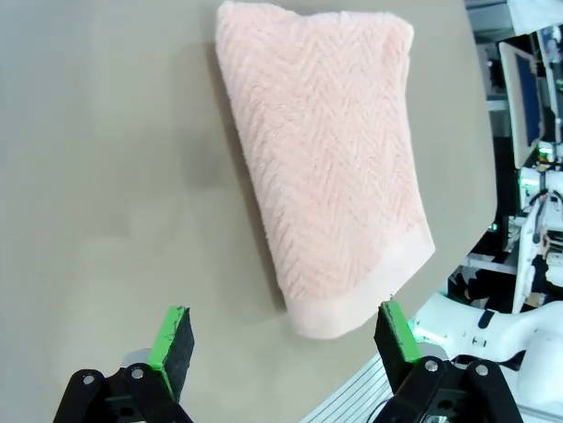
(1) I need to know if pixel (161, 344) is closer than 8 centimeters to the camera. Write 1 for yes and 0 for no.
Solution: 0
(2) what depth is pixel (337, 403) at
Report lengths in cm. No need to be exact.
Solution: 60 centimeters
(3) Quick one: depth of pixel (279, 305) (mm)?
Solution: 299 millimeters
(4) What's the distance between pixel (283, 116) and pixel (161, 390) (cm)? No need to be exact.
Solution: 18 centimeters
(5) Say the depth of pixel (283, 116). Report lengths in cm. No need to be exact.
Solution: 22 centimeters
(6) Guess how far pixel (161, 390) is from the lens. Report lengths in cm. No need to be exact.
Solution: 9 centimeters
